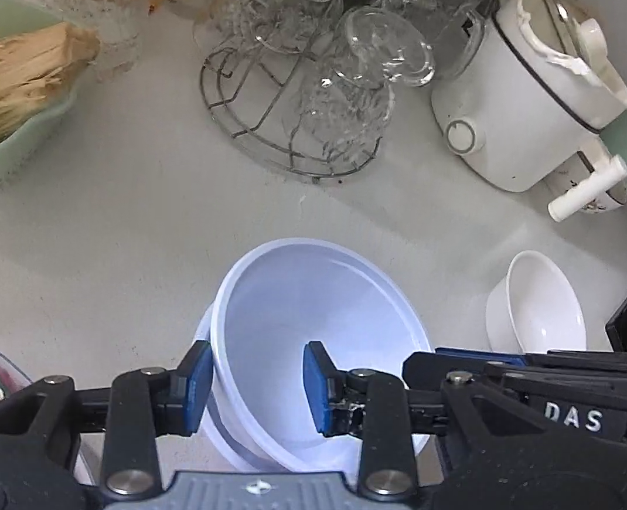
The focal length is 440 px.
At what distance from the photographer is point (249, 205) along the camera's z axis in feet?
1.01

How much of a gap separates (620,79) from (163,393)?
536mm

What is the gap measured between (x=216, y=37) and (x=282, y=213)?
0.655 feet

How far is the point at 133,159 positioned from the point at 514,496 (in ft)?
0.96

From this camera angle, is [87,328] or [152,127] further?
[152,127]

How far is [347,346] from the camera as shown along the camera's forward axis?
22.0 centimetres

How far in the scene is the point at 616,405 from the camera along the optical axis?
0.340 feet

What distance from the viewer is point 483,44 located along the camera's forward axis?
378 mm

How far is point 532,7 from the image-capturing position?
32.9 cm

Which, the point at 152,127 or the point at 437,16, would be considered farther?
the point at 437,16

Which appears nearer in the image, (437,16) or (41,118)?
(41,118)

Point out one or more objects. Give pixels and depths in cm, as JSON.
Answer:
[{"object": "white cooker", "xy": [531, 105], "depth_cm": 35.9}, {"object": "pale blue bowl", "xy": [320, 327], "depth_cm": 21.7}, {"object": "white bowl", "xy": [537, 310], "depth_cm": 38.1}]

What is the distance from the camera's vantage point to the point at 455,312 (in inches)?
13.69

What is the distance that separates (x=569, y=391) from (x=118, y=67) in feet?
1.16

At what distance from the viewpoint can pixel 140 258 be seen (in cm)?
25.4

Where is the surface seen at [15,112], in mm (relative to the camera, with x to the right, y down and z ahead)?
(-159, -78, 189)

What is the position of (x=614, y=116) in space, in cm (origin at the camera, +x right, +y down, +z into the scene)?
(30.8, -13.5, 35.0)

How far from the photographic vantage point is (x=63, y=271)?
22.9 cm
